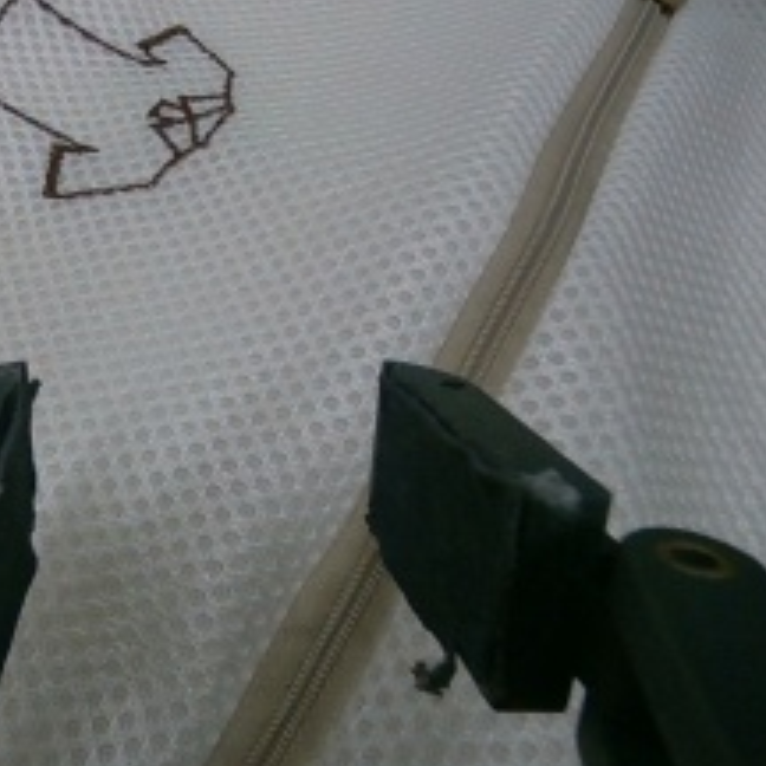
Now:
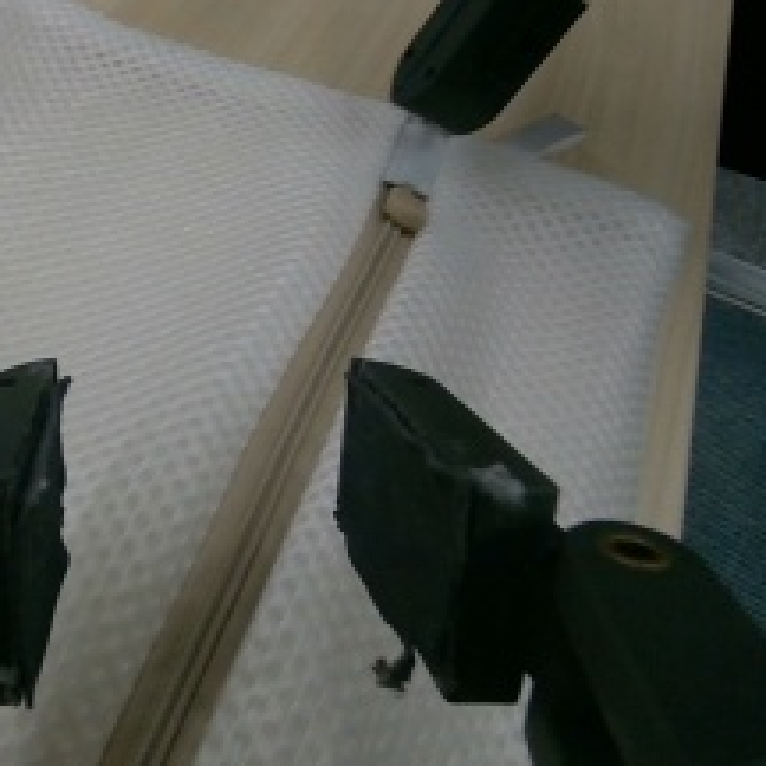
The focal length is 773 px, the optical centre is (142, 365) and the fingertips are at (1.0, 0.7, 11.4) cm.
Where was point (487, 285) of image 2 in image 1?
[743, 67]
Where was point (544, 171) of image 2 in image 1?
out of view
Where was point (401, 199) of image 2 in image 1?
out of view
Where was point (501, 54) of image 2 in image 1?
out of view
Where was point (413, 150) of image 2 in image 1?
out of view
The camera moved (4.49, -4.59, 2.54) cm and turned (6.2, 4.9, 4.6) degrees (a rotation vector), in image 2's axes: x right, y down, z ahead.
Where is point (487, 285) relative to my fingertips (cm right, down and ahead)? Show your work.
In image 1: (743, 67)
Lens distortion: small
Without the rotation = (743, 67) rotated by (-6.2, -4.9, -4.6) degrees = (605, 134)
Shift in y = 134 - 285 = -151 px
Pixels from centre = 134 - 365 = -231 px
Depth = (focal length · move down - pixels from centre · move ahead) / shift = (773 · (-4.59) - (-231) · 2.54) / (-151) = (-3548.07 - (-586.74)) / (-151) = -2961.33 / (-151) = 19.6 cm
Right of the camera = (x - centre x) · depth / focal length = (487 - 142) · 19.6 / 773 = 8.7 cm
Down from the camera = (y - centre y) · depth / focal length = (285 - 365) · 19.6 / 773 = -2.0 cm
From the fingertips = (right, down, depth) - fingertips = (8.7, -2.0, 19.6) - (1.0, 0.7, 11.4) = (7.7, -2.7, 8.2) cm
Between the fingers? no
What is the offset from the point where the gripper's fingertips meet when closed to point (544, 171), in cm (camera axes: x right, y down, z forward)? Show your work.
In image 1: out of view, so can't triangulate
Depth by eye ≈ 21.2 cm
Right of the camera = (x - centre x) · depth / focal length = (544 - 142) · 21.2 / 773 = 11.0 cm
Down from the camera = (y - centre y) · depth / focal length = (171 - 365) · 21.2 / 773 = -5.3 cm
From the fingertips = (right, down, depth) - fingertips = (11.0, -5.3, 21.2) - (1.0, 0.7, 11.4) = (10.0, -6.0, 9.8) cm
Between the fingers? no
